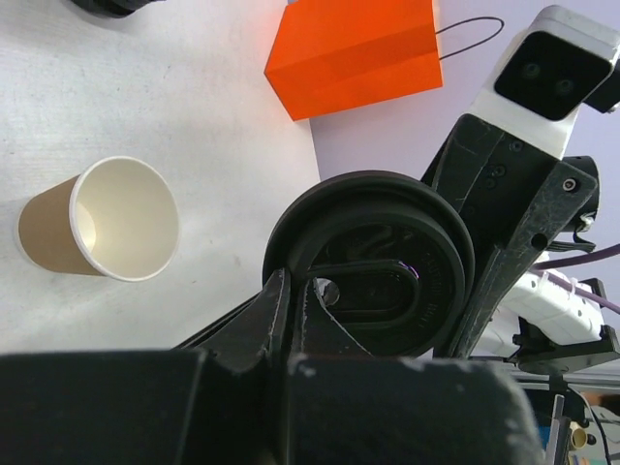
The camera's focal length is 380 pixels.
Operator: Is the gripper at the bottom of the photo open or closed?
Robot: Mostly closed, gripping something
Operator: In terms of depth, which comes first from the camera: pixel column 68, row 186 or pixel column 191, row 163?
Robot: pixel column 68, row 186
Operator: Quick one: depth of pixel column 67, row 200?
Robot: 23.2 centimetres
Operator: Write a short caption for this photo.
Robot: A robot gripper holds a black lid above a pale table.
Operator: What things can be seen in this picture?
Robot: A paper cup, a black lid, an orange bag or box with a handle, a pale table, gripper fingers and part of another robot arm.
Operator: Please tell me the depth of the black lid at column 373, row 262 as seen from the camera.
Robot: 14.4 centimetres
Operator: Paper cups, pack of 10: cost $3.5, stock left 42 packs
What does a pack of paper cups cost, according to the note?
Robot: $3.5
